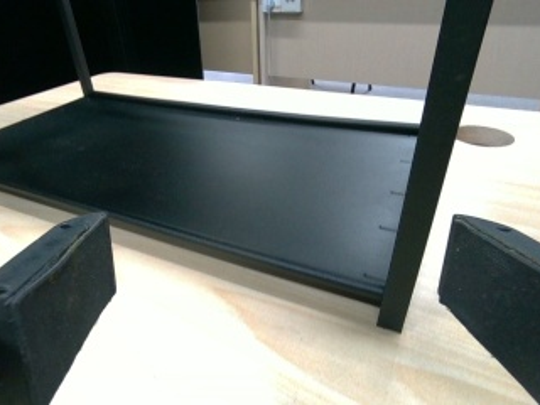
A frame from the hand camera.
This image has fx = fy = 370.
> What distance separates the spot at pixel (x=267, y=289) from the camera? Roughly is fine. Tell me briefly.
Around 19 cm.
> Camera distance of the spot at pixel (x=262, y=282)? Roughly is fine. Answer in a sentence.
That's 19 cm.
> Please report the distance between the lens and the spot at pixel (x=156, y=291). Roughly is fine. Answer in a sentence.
I'd say 19 cm.
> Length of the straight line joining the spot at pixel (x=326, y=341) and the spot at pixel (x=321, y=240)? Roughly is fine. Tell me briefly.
Just about 6 cm.
